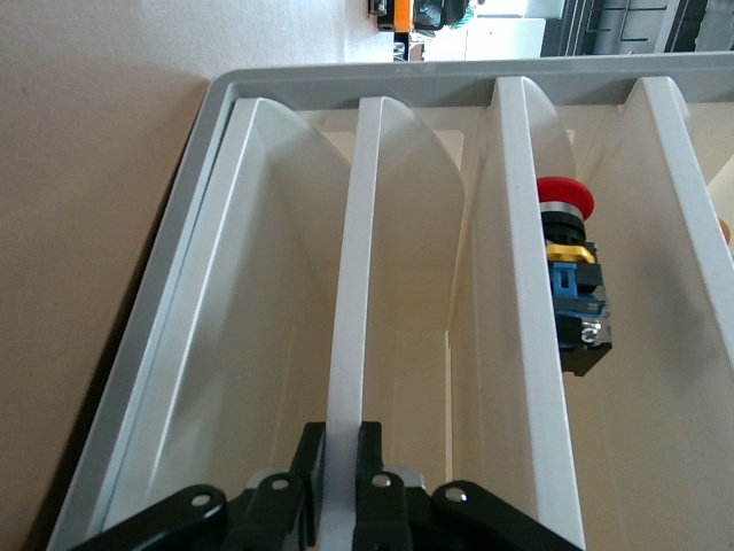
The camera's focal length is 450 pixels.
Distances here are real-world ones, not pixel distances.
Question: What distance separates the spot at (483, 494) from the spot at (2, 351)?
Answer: 13.4 cm.

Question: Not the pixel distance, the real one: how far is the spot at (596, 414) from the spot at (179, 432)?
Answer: 19.8 cm.

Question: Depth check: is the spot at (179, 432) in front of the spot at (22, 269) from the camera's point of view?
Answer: No.

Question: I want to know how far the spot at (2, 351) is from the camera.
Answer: 12.1 cm.

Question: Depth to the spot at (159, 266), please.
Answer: 17.6 cm.

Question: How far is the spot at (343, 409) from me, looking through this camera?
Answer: 15.2 cm.

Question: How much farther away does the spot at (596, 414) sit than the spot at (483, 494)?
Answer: 11.8 cm.

